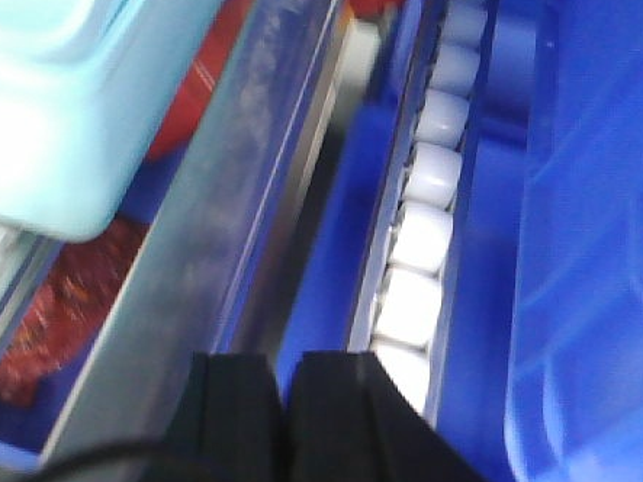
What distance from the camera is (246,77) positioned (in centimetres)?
32.5

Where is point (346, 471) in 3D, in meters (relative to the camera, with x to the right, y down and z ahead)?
(0.003, 0.027, 0.087)

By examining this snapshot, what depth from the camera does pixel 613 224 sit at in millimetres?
249

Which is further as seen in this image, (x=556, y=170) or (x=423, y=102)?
(x=423, y=102)

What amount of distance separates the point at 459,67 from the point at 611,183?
0.160 m

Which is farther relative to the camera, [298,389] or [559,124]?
[559,124]

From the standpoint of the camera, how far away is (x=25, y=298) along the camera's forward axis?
0.278m

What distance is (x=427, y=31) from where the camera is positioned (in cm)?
42.1

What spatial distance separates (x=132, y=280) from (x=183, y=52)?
0.335ft

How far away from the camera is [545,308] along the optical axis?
275 millimetres

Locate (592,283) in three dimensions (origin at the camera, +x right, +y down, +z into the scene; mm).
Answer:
(91, 14, 249)

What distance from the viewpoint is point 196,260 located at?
0.266 meters

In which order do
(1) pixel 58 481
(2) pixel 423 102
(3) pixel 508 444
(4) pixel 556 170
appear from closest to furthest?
1. (1) pixel 58 481
2. (3) pixel 508 444
3. (4) pixel 556 170
4. (2) pixel 423 102

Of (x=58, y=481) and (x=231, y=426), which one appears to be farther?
(x=58, y=481)

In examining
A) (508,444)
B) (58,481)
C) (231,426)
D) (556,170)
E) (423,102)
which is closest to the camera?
(231,426)

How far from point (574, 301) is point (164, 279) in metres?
0.144

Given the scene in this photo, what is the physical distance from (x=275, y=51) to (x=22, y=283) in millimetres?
154

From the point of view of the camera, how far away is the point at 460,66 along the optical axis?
0.399m

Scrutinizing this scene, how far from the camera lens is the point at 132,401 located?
9.32 inches

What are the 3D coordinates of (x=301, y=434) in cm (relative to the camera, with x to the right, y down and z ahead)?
(-0.3, 2.5, 9.3)

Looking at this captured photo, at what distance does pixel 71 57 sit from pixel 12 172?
71 millimetres

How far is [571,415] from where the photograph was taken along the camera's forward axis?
0.241 metres

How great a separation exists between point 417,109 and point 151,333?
0.658ft
